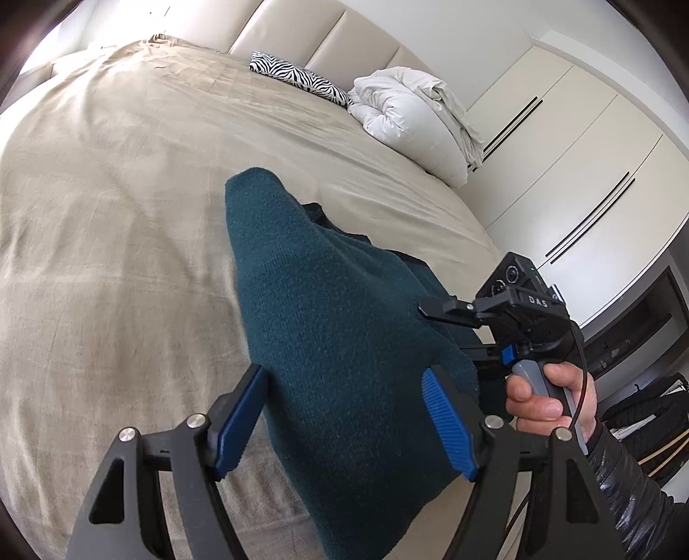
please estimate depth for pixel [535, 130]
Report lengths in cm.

129.0

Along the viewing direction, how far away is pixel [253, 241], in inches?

6.2

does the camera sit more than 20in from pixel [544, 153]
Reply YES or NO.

YES

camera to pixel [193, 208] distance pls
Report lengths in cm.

18.9

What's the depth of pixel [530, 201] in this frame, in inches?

55.6

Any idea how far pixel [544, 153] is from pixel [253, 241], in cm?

212.6

